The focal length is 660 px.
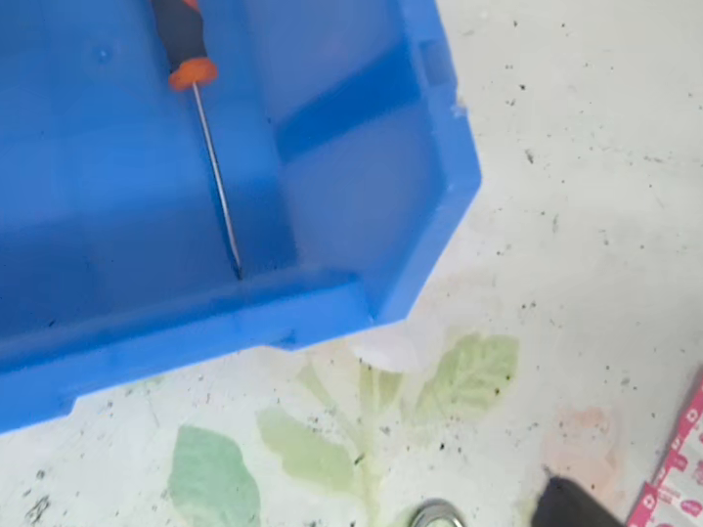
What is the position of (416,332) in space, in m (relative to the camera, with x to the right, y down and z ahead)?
(0.024, 0.025, 0.295)

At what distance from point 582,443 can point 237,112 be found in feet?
0.657

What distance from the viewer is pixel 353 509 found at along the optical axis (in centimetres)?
28.2

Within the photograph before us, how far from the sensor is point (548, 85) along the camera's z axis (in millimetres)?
327

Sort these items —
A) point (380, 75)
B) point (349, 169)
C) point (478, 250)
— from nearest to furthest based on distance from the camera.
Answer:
point (380, 75)
point (349, 169)
point (478, 250)

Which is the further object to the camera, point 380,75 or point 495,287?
point 495,287

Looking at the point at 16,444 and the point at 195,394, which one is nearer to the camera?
the point at 16,444

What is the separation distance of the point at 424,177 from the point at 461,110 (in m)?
0.018

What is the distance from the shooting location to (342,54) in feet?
0.654

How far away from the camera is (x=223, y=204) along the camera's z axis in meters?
0.260

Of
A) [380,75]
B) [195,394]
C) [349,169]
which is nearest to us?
[380,75]

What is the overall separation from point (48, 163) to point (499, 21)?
0.215 m

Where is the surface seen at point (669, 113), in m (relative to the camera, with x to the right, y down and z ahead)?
(0.151, -0.072, 0.354)

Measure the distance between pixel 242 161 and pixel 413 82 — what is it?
11.1 centimetres

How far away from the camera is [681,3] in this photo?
14.20 inches

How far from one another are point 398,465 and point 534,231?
0.374 ft

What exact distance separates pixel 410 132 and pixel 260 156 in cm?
10.3

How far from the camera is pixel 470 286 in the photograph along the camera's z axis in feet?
1.006

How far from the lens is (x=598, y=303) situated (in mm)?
331

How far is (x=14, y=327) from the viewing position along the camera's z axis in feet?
0.753

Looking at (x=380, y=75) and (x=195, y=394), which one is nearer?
(x=380, y=75)

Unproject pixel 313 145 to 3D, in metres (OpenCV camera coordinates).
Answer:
(-0.015, -0.041, 0.236)

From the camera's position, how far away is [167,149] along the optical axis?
0.253 metres
